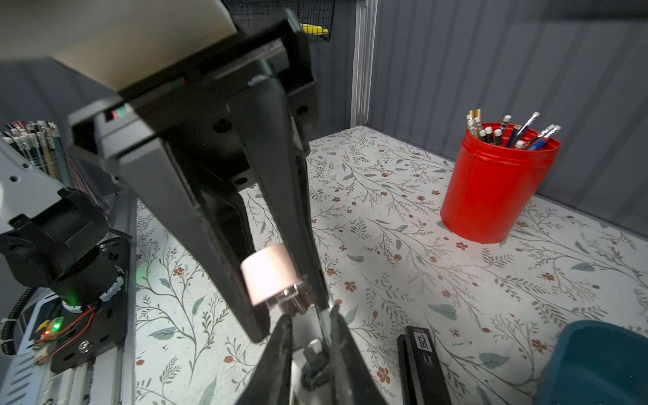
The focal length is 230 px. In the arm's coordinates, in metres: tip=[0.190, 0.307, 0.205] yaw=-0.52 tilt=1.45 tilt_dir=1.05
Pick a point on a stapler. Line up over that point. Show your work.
Stapler: pixel (420, 365)
Spot straight below the gripper: (309, 326)
Gap right in the picture ~ 0.099 m
Gap up in the picture ~ 0.044 m, ignoring height (the point only appears below the landing spot because of the viewpoint)
Picture right, in the arm's axes = (cos(yaw), sin(yaw)) = (cos(-0.52), sin(-0.52)) = (0.868, -0.497)
Picture up, in the arm's axes = (-sin(yaw), cos(yaw)) = (0.497, 0.868)
Move = gap right * picture right + gap up * picture up = 0.099 * (0.868, -0.497) + 0.044 * (0.497, 0.868) = (0.108, -0.011) m
Target = tip + move = (0.190, 0.307) + (0.108, -0.011) = (0.298, 0.296) m
Length of the move = sqrt(0.108**2 + (-0.011)**2) = 0.109 m
Lined up to begin with (within 0.02 m)? 0.109 >= 0.02, so no
